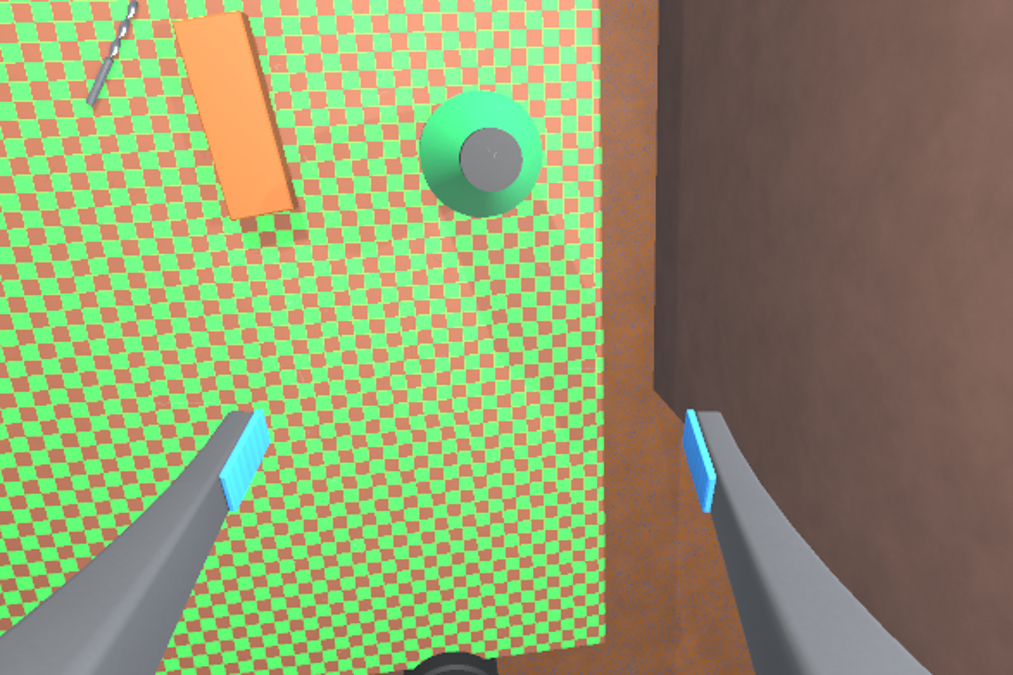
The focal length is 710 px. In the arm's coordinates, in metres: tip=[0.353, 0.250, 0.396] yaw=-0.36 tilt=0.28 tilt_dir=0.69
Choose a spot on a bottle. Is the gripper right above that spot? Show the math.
Bottle: pixel (480, 154)
Going straight down, the gripper lands at: (434, 205)
Gap right in the image ≈ 0.020 m
Gap up in the image ≈ 0.043 m
Image right, in the arm's axes = (cos(yaw), sin(yaw)) = (cos(-0.36), sin(-0.36)) = (0.936, -0.352)
Image up, in the arm's axes = (-sin(yaw), cos(yaw)) = (0.352, 0.936)
Move = gap right × image right + gap up × image up = 0.020 × (0.936, -0.352) + 0.043 × (0.352, 0.936) = (0.034, 0.033) m
New position = tip + move = (0.353, 0.250) + (0.034, 0.033) = (0.387, 0.283) m
Length of the move = √(0.034² + 0.033²) = 0.047 m
Lined up (within 0.02 m)? 0.047 ≥ 0.02, so no
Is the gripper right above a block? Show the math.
Block: pixel (237, 113)
Going straight down, the gripper lands at: (434, 205)
Gap right in the image ≈ -0.127 m
Gap up in the image ≈ 0.064 m
Image right, in the arm's axes = (cos(yaw), sin(yaw)) = (cos(-0.36), sin(-0.36)) = (0.936, -0.352)
Image up, in the arm's axes = (-sin(yaw), cos(yaw)) = (0.352, 0.936)
Move = gap right × image right + gap up × image up = -0.127 × (0.936, -0.352) + 0.064 × (0.352, 0.936) = (-0.096, 0.105) m
New position = tip + move = (0.353, 0.250) + (-0.096, 0.105) = (0.257, 0.355) m
Length of the move = √((-0.096)² + 0.105²) = 0.142 m
Lined up (within 0.02 m)? 0.142 ≥ 0.02, so no
